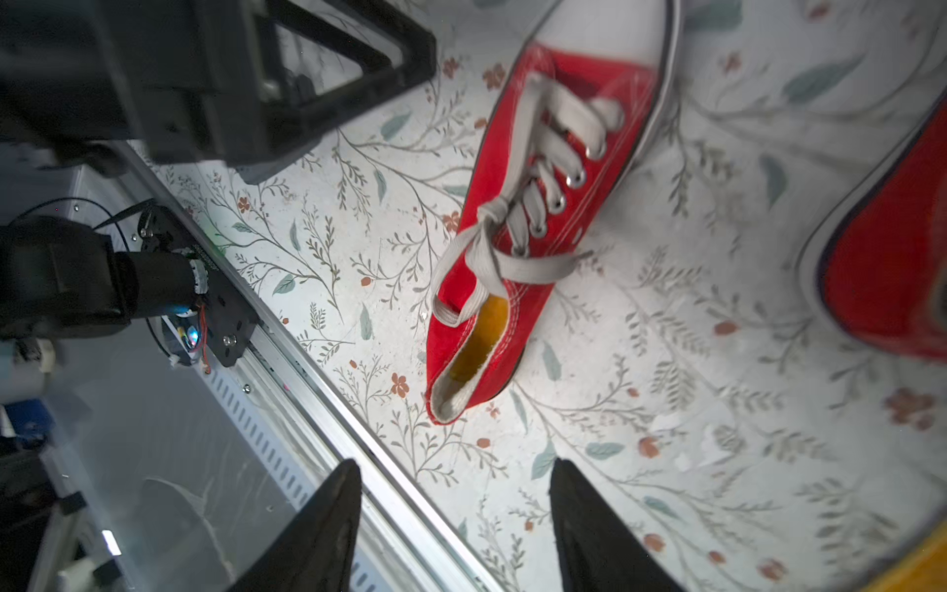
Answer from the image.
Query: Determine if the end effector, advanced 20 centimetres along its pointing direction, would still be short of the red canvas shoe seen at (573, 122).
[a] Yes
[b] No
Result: b
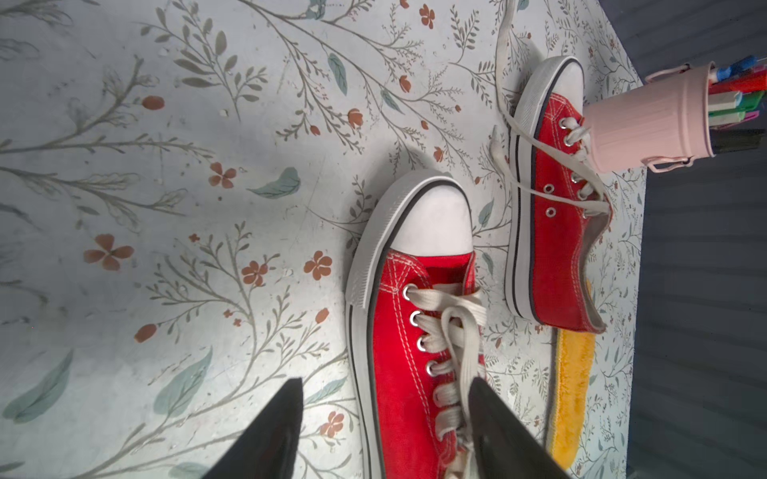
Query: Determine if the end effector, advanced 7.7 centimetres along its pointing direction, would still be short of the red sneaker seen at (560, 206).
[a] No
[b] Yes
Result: b
